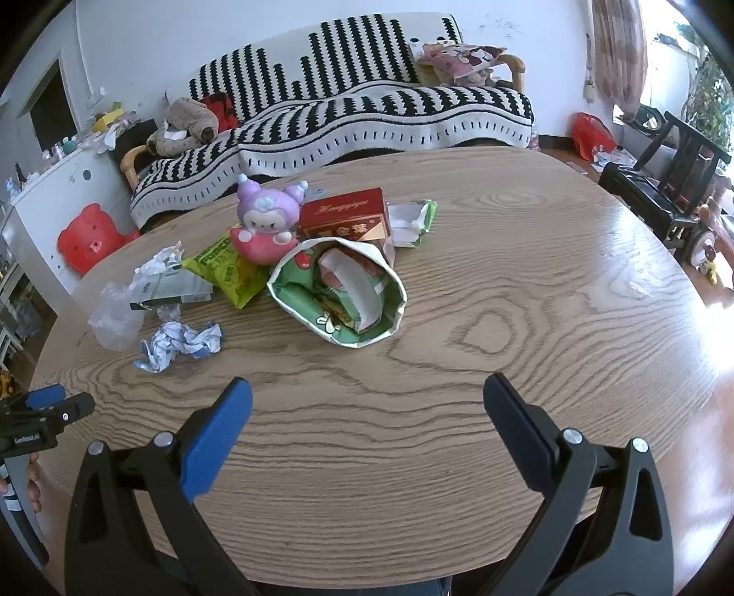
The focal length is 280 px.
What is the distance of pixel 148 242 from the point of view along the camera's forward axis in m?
0.440

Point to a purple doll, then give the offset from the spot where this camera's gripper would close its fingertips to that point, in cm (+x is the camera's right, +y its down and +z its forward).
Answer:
[268, 219], offset (-8.4, -10.4, 8.7)

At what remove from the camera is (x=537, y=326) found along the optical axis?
0.189m

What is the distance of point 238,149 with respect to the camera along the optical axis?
785 mm

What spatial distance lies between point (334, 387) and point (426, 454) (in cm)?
7.7

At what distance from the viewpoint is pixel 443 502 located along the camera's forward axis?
126 mm

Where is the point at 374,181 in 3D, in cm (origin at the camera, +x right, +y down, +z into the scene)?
(0.8, -17.5, 38.5)

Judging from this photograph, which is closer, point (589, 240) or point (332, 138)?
point (589, 240)

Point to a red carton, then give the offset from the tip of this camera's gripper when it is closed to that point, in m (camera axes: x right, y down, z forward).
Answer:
(344, 215), offset (-0.016, -0.090, 0.041)

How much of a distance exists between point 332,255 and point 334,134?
79.8 cm

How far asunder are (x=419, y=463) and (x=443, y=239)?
209 mm

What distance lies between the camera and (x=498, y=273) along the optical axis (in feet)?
0.754

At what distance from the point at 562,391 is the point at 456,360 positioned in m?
0.081

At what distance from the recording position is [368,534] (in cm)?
11.9

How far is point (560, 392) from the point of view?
5.98 inches

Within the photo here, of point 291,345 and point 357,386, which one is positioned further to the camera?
point 291,345

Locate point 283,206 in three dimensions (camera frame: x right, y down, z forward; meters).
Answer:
(-0.071, -0.079, 0.219)

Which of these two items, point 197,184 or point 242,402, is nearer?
point 242,402

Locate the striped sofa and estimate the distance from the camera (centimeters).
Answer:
[367, 114], 76.0 centimeters

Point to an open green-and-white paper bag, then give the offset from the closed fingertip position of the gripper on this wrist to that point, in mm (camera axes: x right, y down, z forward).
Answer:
[340, 293], offset (-20, -42, 61)

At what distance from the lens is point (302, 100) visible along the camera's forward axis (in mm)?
1063
